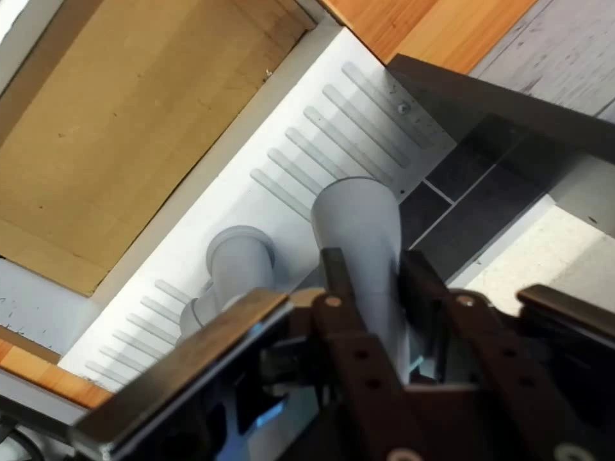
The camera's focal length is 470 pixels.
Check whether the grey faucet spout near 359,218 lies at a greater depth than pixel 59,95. no
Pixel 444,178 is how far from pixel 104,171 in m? 0.282 meters
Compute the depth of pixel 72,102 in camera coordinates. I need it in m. 0.373 meters
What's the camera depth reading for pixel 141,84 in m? 0.379 meters
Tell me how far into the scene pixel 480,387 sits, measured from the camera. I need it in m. 0.095 meters
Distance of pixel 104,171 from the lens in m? 0.404 meters
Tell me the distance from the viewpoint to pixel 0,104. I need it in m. 0.362 meters
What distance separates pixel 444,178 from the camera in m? 0.321 meters
